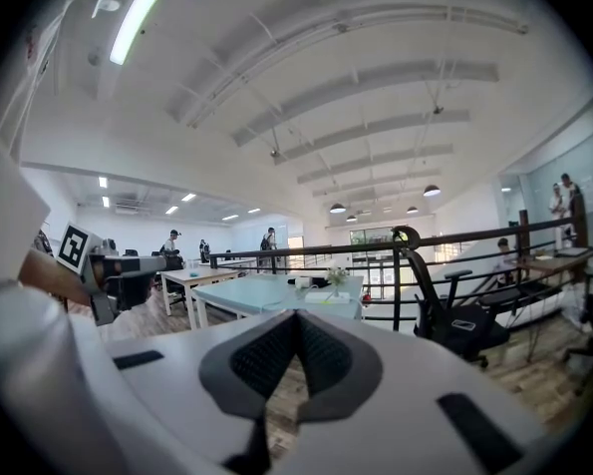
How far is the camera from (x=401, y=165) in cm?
423.7

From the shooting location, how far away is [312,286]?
40.02 inches

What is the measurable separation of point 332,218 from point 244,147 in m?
4.947

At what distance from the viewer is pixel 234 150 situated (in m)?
3.131

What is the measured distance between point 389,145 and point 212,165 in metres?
4.693

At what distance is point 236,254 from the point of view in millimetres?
2271

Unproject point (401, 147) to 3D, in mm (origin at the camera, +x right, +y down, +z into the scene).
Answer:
(3177, -2728, 3570)

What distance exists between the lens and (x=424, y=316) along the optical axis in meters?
0.700

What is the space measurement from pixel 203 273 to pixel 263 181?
3051 mm

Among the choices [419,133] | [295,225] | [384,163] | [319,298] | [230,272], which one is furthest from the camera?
[295,225]

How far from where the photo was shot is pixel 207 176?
2.632 metres

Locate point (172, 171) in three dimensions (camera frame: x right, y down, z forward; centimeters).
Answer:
(-211.1, -111.1, 201.3)

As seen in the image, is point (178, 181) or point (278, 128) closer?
point (178, 181)

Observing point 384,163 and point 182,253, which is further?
point 182,253

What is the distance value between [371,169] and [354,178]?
0.810 m

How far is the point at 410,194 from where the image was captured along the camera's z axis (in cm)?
553.0

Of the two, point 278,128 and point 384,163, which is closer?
point 278,128

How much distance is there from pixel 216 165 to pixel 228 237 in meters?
4.520

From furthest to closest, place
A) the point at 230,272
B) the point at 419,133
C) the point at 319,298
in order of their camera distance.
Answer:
the point at 419,133 > the point at 230,272 > the point at 319,298

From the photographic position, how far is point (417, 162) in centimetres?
390.5

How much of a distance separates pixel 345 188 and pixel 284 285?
571.4 cm

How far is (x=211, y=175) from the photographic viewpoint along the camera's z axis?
8.907 ft

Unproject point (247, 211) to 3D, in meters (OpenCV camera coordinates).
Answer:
(-2.046, -1.098, 6.073)
